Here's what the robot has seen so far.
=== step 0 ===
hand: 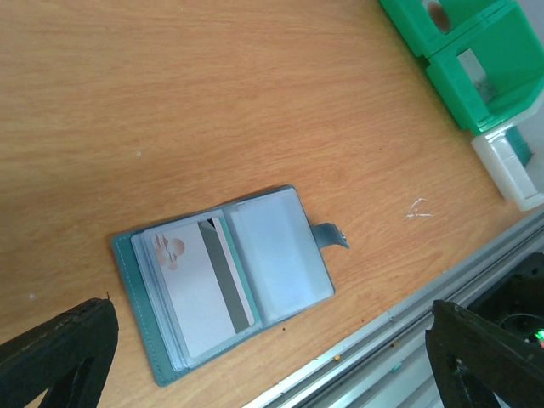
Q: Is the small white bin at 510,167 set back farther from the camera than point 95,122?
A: yes
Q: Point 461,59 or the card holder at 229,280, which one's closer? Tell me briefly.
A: The card holder at 229,280 is nearer.
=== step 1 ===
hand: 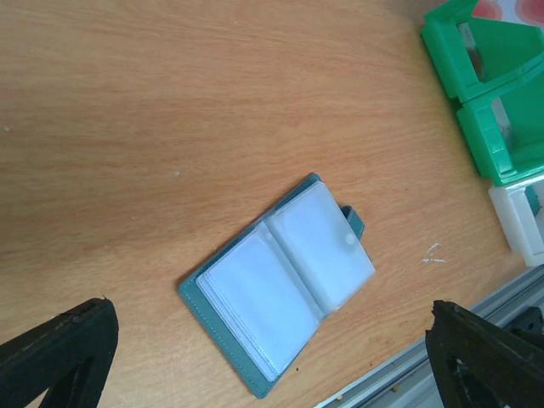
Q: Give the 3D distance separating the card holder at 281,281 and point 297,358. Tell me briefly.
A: Looks like 6.5 cm.
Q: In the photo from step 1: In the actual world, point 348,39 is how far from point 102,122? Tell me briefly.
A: Around 27.6 cm, point to point.
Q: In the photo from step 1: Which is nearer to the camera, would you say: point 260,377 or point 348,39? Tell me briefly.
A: It looks like point 260,377 is nearer.
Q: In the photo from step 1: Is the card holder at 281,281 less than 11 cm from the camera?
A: no
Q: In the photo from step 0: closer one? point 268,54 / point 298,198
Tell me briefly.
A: The nearer one is point 298,198.
